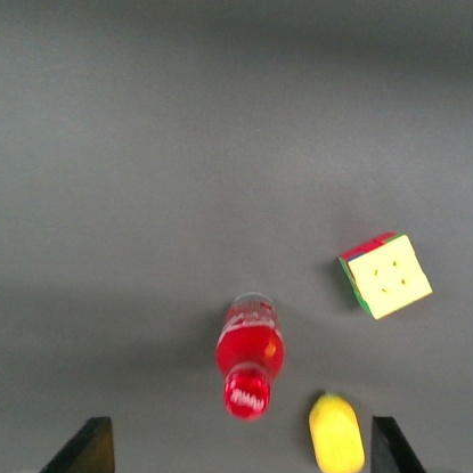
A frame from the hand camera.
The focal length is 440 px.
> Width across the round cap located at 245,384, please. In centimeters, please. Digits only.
2.6
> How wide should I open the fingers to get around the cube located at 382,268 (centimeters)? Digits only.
5.8
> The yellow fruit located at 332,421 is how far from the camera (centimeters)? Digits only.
38.1
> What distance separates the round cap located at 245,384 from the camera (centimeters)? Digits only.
25.4
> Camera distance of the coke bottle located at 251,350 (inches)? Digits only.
11.3
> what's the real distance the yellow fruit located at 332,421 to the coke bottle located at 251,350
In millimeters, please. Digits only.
140
